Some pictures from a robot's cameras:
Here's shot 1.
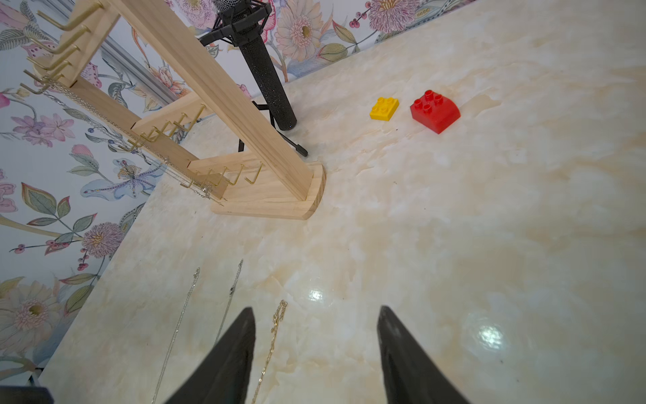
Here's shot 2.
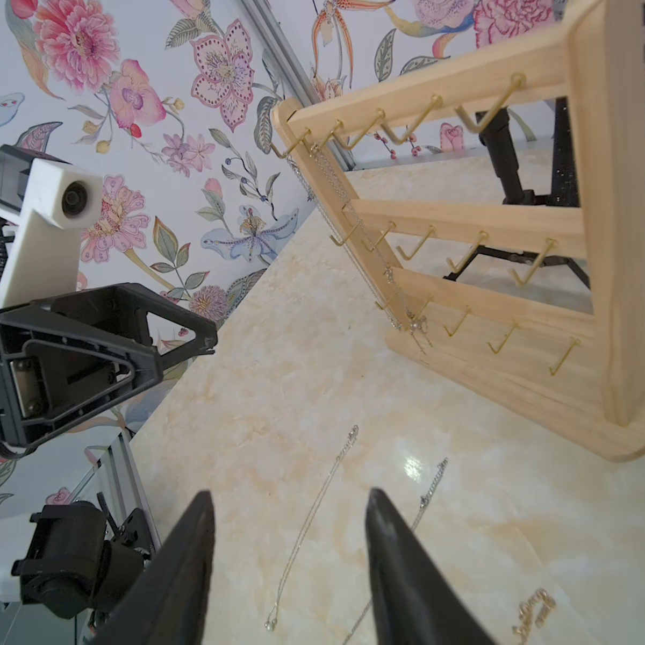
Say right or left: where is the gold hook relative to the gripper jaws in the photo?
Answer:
right
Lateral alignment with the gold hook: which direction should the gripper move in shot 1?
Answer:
left
